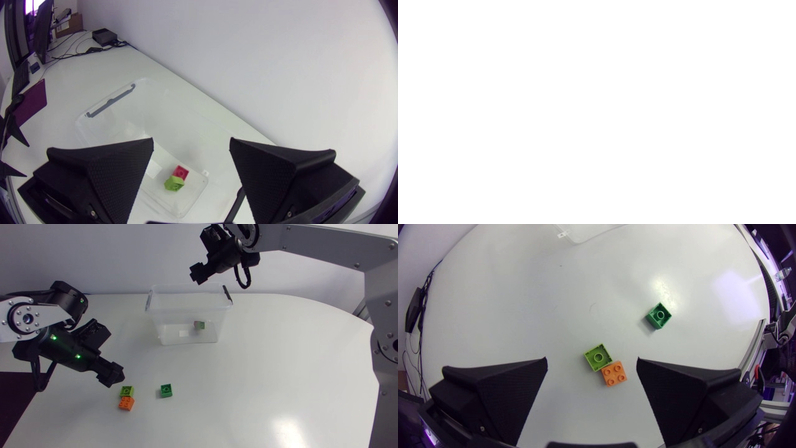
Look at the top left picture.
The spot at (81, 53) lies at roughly 59.9 centimeters from the camera.
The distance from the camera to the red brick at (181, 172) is 31.8 centimeters.
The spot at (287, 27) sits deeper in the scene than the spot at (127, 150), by 21.8 centimeters.
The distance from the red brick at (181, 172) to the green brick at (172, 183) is 4.1 centimeters.
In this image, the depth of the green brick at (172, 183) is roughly 28.2 centimeters.
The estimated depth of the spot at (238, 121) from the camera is 52.0 centimeters.
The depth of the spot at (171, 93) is 27.7 centimeters.
